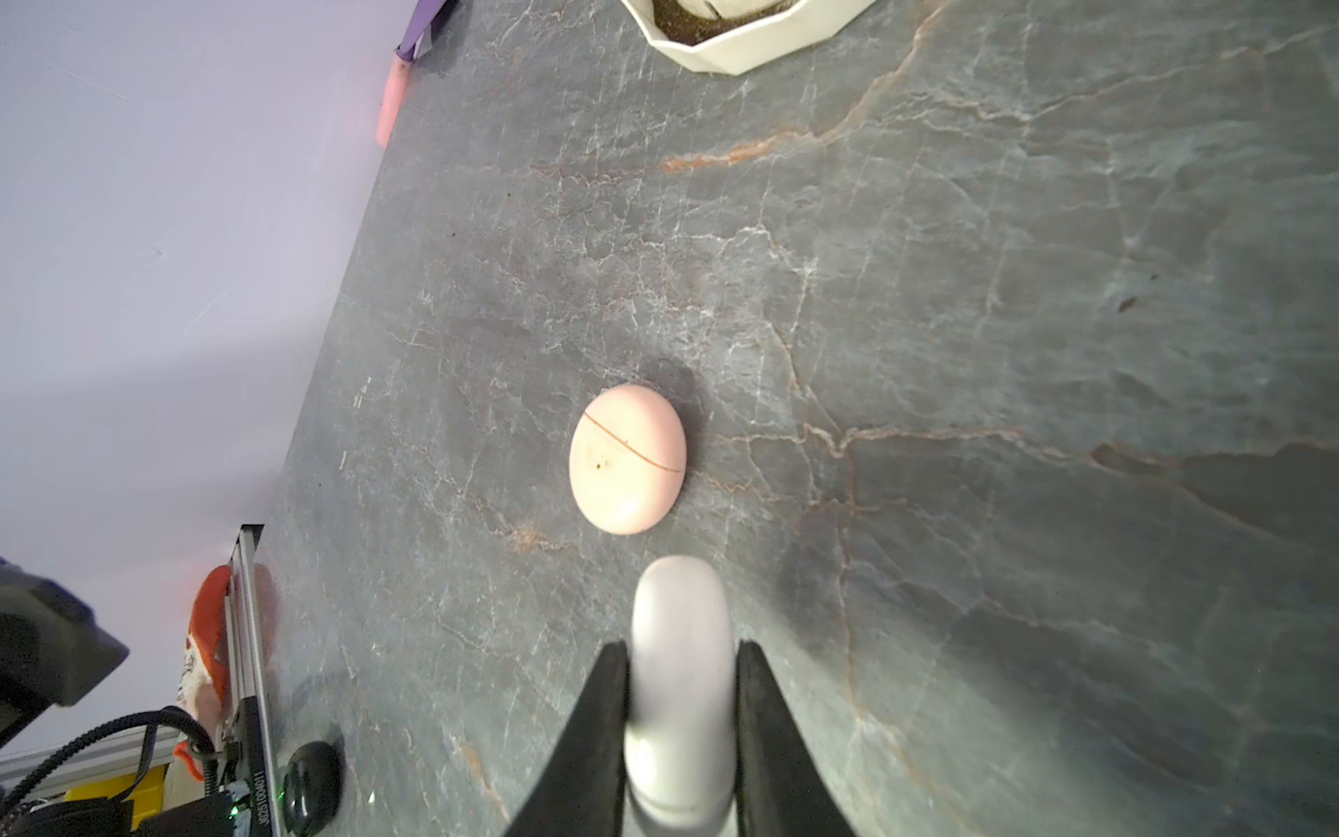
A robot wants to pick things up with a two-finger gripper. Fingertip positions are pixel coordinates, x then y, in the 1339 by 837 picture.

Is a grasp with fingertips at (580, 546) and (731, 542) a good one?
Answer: No

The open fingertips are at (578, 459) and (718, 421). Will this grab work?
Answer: Yes

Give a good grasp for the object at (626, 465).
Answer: [[629, 566], [652, 361]]

